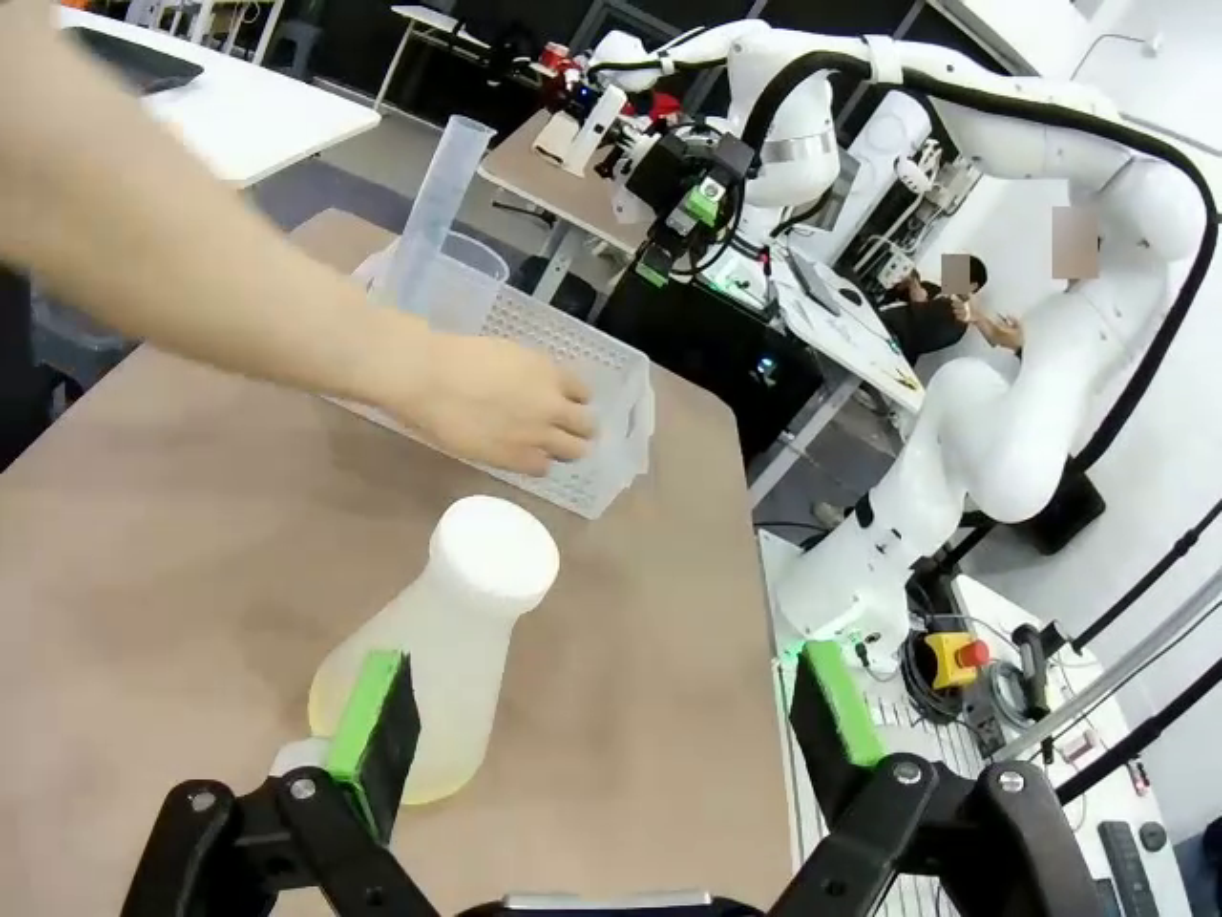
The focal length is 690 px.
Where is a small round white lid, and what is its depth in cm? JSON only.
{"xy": [489, 543], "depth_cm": 26.7}
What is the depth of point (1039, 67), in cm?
349.1
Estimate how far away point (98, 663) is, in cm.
28.6
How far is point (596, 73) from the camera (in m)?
1.54
